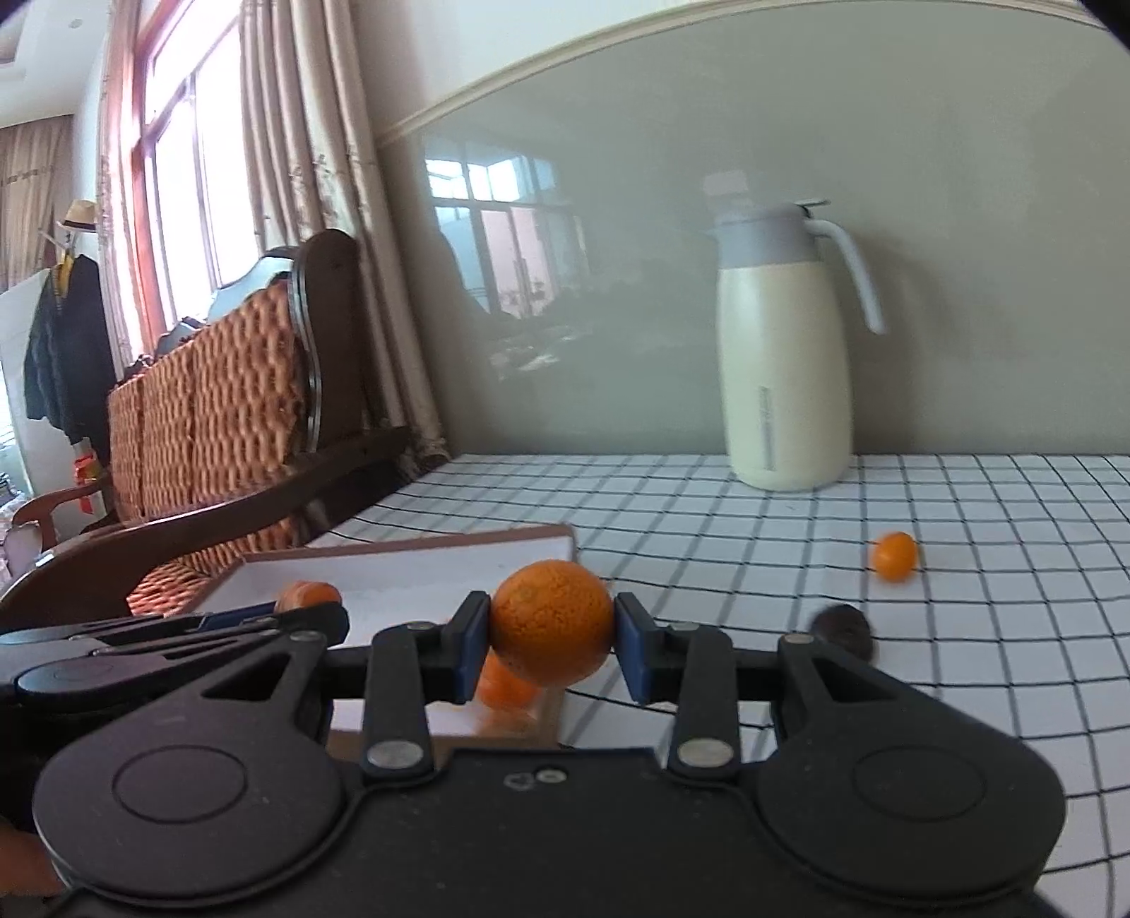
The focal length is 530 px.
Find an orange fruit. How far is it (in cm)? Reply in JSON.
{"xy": [551, 613], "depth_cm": 11.8}
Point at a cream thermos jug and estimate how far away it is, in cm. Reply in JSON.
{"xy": [782, 352], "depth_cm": 43.6}
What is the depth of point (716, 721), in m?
0.063
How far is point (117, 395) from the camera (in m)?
1.394
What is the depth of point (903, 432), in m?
0.512
